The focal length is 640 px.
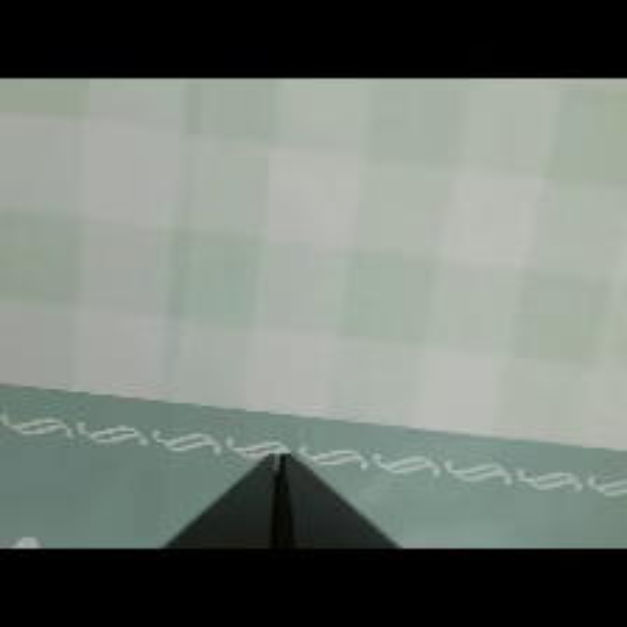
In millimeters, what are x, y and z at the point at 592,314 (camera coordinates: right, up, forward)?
(153, 16, 308)

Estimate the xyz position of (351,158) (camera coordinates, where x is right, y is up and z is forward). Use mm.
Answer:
(36, 86, 291)

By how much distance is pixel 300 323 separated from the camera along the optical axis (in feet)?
0.998

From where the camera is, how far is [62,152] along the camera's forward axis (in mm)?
286

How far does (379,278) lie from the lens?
30.1cm

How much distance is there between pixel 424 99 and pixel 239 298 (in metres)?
0.121

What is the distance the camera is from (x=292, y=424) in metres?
0.313

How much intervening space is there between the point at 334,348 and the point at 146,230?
0.339 ft

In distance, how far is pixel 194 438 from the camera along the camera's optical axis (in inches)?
12.33

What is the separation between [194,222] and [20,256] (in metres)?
0.081

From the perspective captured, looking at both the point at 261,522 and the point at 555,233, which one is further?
the point at 555,233

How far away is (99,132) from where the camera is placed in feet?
0.934

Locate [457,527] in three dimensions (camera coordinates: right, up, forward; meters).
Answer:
(0.094, -0.091, 0.326)

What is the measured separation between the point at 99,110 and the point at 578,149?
0.707 feet

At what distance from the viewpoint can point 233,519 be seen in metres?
0.144

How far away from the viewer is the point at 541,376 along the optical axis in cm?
31.3

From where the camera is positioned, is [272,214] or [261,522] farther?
[272,214]

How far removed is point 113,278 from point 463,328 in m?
0.167

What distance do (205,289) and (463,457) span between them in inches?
5.96

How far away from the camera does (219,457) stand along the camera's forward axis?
31.5cm
